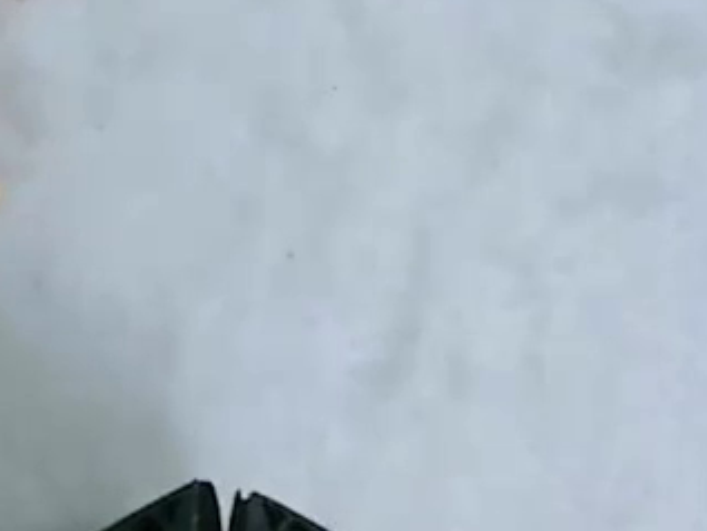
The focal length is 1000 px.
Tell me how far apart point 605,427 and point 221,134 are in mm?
73

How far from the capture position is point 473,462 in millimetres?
149

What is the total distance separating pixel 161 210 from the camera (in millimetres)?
142

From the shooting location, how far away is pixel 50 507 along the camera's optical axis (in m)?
0.130

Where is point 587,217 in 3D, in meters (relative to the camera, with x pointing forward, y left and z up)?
(0.160, -0.036, 0.007)

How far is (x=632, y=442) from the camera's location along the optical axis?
0.156m

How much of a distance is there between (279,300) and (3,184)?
0.041 meters

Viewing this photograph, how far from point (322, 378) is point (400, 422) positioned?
0.044ft

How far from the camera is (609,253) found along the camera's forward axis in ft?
0.527

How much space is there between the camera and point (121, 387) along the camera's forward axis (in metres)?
0.136

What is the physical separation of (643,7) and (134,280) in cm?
9.2

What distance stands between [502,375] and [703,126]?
0.176ft

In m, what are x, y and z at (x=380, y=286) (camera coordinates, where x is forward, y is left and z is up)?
(0.149, -0.004, -0.003)

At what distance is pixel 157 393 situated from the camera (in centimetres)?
13.7

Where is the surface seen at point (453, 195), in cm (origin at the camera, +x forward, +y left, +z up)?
(15.5, -1.5, 1.0)

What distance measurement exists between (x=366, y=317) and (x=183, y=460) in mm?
34

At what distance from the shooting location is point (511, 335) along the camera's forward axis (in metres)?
0.154

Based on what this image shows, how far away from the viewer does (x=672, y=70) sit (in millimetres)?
169
